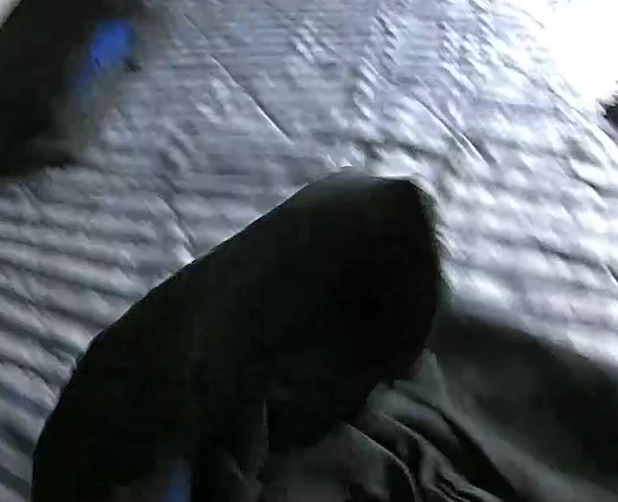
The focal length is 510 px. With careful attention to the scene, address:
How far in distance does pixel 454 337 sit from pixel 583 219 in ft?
0.381

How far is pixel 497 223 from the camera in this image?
27.2 cm

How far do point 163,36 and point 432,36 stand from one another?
0.977 feet

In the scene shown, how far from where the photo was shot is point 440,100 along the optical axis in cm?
35.7

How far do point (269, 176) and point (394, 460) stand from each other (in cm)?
20.8

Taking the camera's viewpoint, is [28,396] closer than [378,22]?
Yes

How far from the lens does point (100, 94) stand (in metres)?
0.419

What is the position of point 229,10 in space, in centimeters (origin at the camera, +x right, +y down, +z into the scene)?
(-8.3, -28.5, 55.0)

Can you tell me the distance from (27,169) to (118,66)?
0.133 meters

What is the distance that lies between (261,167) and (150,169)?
0.087 m

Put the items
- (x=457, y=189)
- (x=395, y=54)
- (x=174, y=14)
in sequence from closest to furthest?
(x=457, y=189)
(x=395, y=54)
(x=174, y=14)

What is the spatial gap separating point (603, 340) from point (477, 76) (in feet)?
0.781

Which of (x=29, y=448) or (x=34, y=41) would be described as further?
(x=34, y=41)

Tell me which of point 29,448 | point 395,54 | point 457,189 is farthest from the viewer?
point 395,54

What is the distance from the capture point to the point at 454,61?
39.4cm

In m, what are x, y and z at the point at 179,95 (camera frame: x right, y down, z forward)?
(-0.110, -0.139, 0.427)

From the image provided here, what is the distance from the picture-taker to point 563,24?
0.427m

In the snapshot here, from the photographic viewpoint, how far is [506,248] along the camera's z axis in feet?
0.857

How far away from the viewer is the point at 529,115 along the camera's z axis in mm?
333

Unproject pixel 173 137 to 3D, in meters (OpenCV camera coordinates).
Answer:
(-0.103, -0.090, 0.383)

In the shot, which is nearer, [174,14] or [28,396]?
[28,396]

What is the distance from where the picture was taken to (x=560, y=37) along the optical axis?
16.07 inches

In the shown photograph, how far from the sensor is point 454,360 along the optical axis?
0.214m
